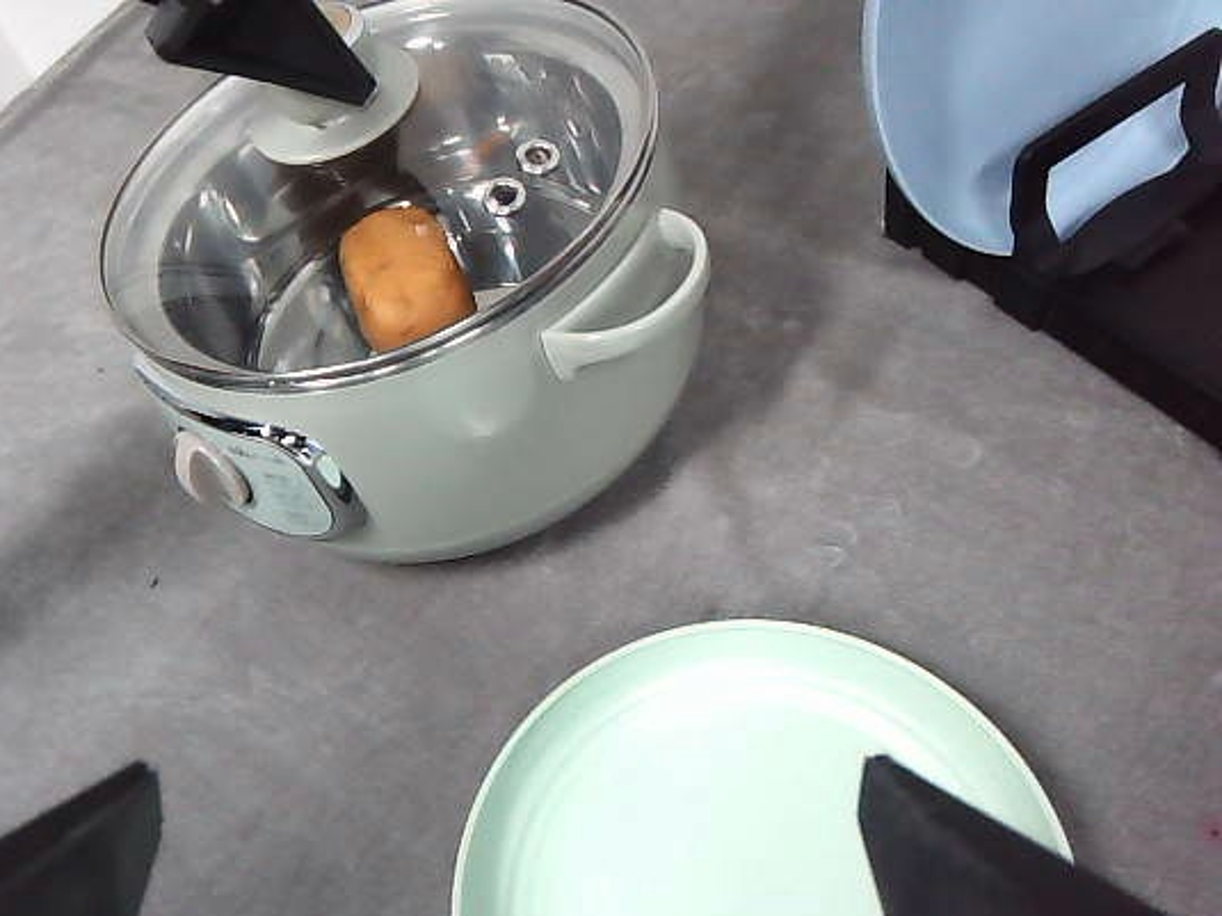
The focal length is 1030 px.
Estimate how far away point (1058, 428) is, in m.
0.429
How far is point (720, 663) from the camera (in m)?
0.394
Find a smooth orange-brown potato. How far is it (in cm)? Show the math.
Position in the image: (407, 284)
Opposite edges: (349, 293), (452, 255)
Span in the image = √((452 - 349)² + (293 - 255)²) = 110 px
Actual span ≈ 4.8 cm
Distance = focal length × actual span / span in the image = 1030 × 4.8 / 110 = 44.9 cm
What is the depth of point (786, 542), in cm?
43.3
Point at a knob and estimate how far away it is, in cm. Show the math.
Position in the image: (208, 478)
Opposite edges: (177, 444), (238, 505)
Span in the image = √((238 - 177)² + (505 - 444)²) = 86 px
Actual span ≈ 3.5 cm
Distance = focal length × actual span / span in the image = 1030 × 3.5 / 86 = 41.9 cm
